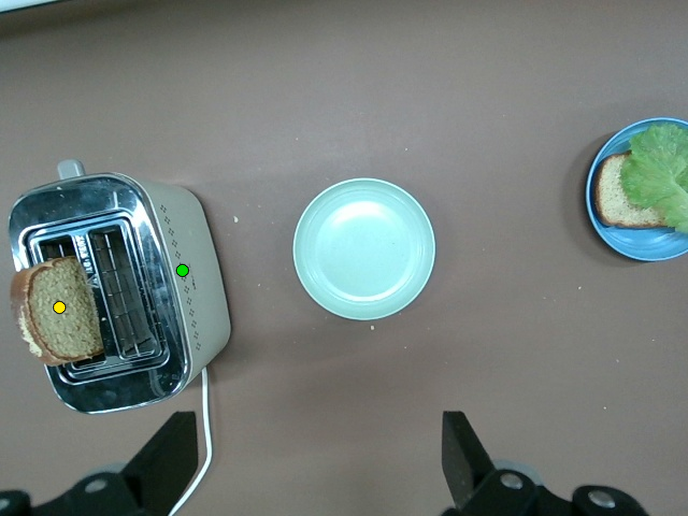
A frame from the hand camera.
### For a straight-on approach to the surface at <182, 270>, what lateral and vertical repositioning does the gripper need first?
Left 0.174 m, then up 0.027 m

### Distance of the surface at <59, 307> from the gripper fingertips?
0.370 m

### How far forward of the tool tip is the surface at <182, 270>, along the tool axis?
0.303 m

